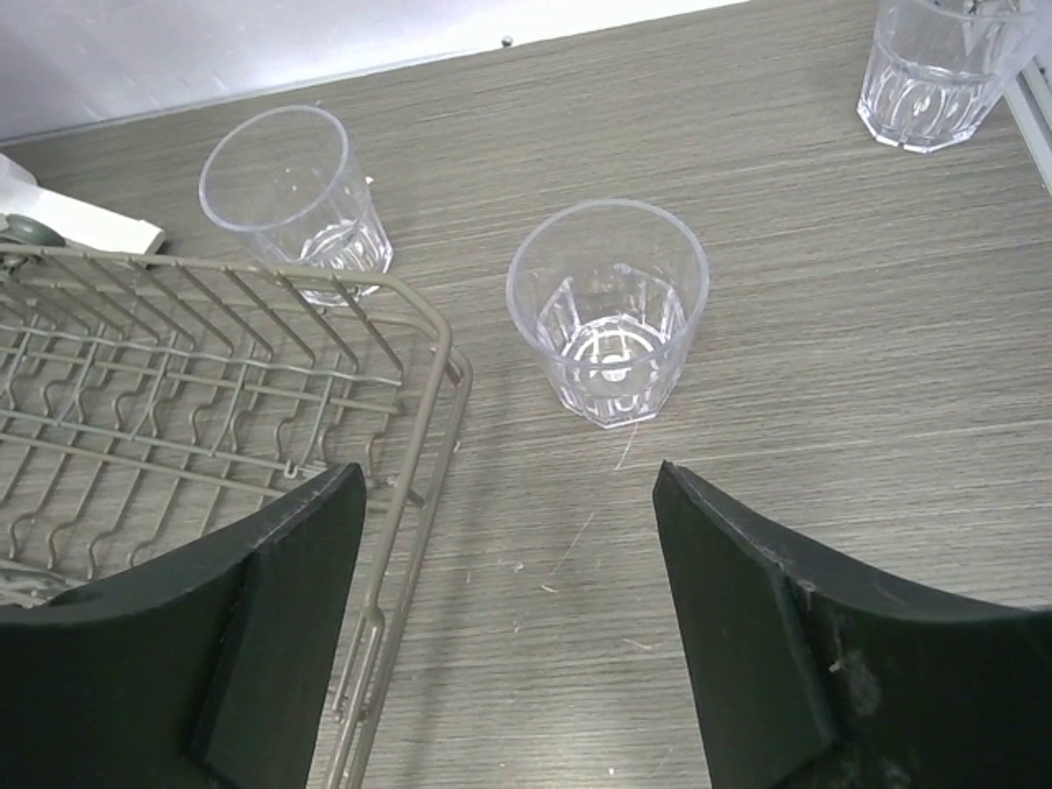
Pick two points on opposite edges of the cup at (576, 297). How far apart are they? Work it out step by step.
True span ≈ 8.2 cm
Endpoints: (508, 273), (692, 340)
Apparent span = √((692 - 508)² + (340 - 273)²) = 196 px
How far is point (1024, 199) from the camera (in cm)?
34.4
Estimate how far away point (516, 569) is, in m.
0.316
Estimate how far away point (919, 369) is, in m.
0.318
